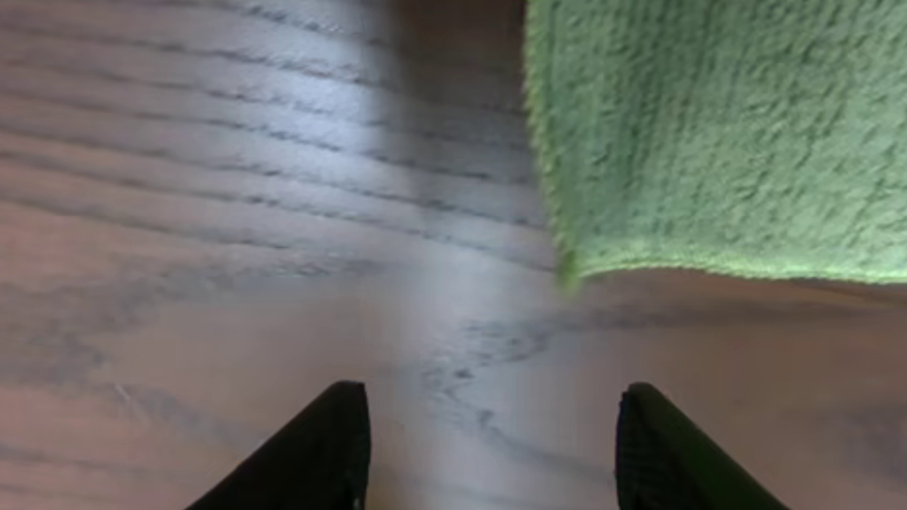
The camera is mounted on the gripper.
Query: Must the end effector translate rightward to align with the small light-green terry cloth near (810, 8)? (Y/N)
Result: Y.
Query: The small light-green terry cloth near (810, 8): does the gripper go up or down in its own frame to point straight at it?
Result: Up.
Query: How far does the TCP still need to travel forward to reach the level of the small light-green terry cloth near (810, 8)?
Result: Approximately 3.5 centimetres.
